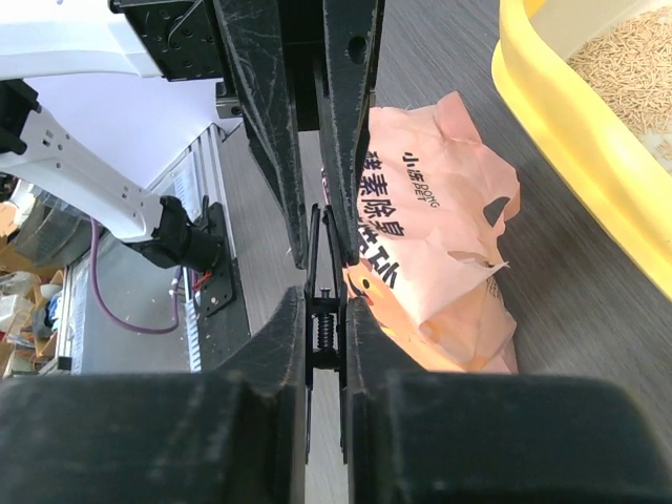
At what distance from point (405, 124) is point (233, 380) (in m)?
0.350

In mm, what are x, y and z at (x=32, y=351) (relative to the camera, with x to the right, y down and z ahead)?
(-2037, 664, 2710)

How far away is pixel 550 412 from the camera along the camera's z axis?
3.2cm

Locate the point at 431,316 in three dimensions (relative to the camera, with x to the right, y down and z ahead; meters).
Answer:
(0.051, 0.035, 0.223)

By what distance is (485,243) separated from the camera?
0.951 ft

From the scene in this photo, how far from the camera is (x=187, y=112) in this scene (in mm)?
805

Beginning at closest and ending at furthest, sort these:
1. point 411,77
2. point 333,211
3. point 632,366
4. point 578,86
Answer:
point 333,211, point 578,86, point 632,366, point 411,77

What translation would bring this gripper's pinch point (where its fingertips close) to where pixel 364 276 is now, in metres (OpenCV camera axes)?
(0.023, 0.001, 0.158)

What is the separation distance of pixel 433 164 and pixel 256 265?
343 mm

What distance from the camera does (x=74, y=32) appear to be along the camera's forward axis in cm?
25.3

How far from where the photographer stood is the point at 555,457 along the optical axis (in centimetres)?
3.0

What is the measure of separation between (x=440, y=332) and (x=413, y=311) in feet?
0.110

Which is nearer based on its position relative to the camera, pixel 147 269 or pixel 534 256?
pixel 534 256

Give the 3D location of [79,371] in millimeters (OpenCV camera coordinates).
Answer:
(-527, 244, 829)

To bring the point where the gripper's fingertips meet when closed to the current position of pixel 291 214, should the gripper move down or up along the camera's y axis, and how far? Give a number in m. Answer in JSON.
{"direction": "up", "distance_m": 0.032}

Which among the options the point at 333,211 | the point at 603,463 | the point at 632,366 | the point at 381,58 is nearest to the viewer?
the point at 603,463

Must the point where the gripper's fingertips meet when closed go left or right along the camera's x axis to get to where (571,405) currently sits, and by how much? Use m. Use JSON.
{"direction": "right", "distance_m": 0.022}

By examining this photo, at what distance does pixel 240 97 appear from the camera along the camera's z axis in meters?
0.163

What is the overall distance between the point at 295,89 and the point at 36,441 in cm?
18.1

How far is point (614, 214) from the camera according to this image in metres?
0.273

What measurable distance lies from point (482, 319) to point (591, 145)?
0.139m

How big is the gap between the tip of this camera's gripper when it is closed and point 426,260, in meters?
0.099

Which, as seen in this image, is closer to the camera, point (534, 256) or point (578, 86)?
point (578, 86)

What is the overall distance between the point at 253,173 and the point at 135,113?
0.287 m

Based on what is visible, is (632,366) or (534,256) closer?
(632,366)

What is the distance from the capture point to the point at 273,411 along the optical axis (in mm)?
50

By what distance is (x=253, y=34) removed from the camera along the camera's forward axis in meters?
0.141
